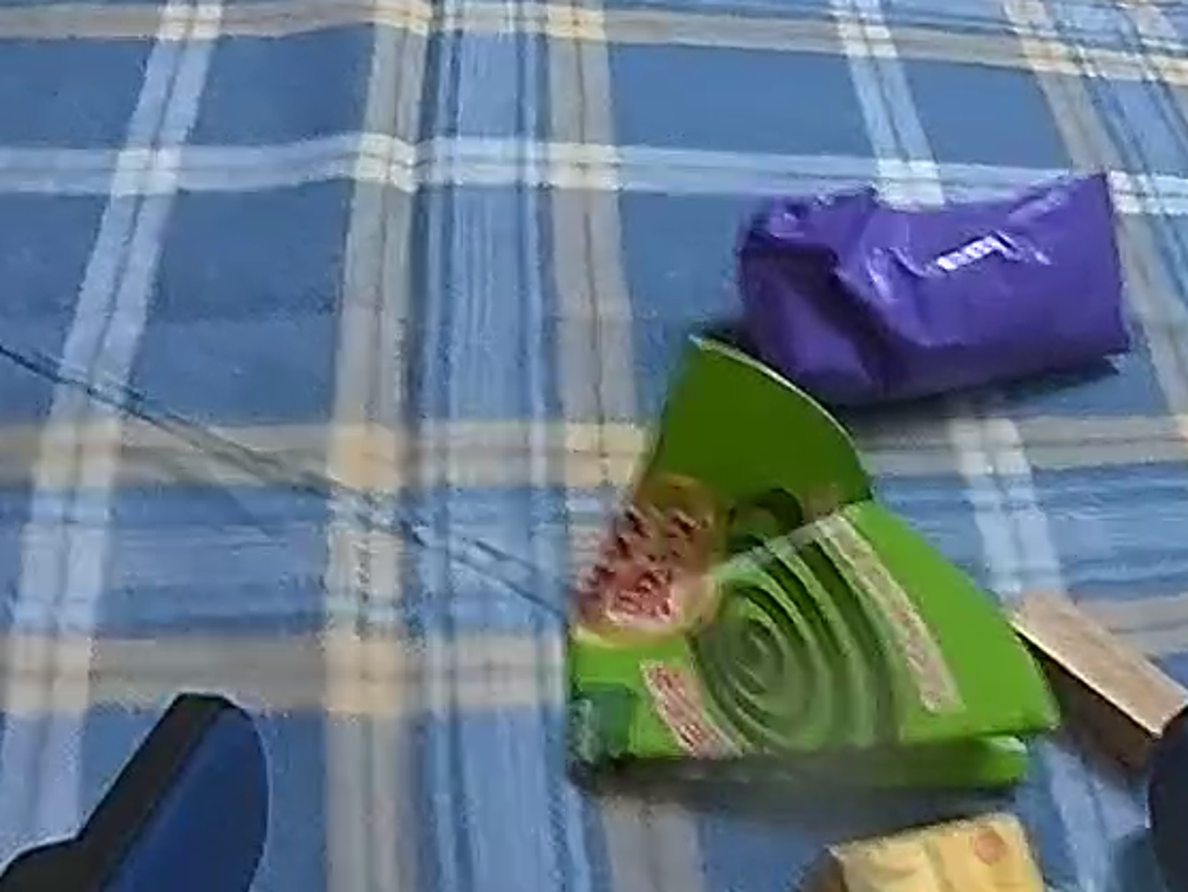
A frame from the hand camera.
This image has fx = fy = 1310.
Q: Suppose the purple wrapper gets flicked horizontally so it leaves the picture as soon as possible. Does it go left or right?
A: right
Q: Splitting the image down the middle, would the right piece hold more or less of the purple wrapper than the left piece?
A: more
